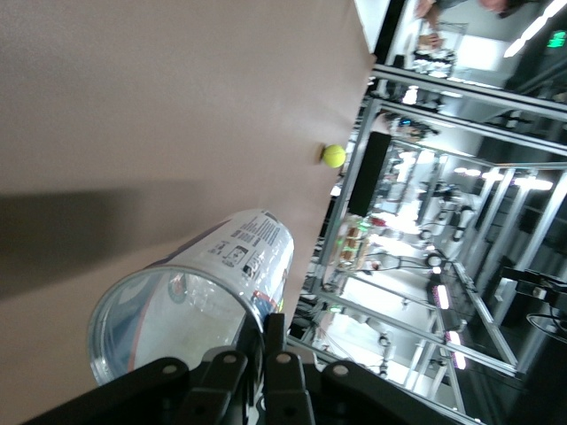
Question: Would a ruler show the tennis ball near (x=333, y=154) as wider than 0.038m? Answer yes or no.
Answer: Yes.

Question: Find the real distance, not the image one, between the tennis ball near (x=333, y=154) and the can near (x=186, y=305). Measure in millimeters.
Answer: 851mm.

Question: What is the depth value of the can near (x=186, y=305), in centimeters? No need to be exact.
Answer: 21cm.

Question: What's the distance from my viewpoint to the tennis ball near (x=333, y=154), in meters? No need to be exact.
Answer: 1.00m.

